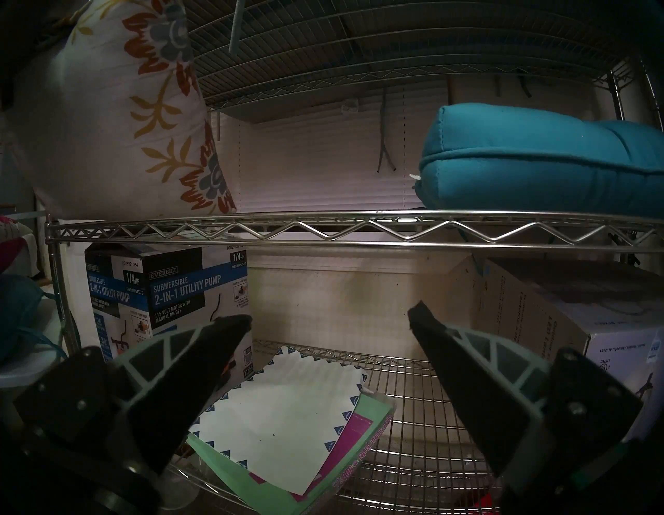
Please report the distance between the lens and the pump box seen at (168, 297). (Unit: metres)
Its depth is about 0.372 m.

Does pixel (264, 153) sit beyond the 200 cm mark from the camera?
No.

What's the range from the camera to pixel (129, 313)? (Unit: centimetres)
Depth: 36.0 cm.

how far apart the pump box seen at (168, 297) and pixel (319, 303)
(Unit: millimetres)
roughly 483 mm

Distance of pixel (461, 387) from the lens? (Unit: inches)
3.0 in from the camera.

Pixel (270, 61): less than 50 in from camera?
Yes.

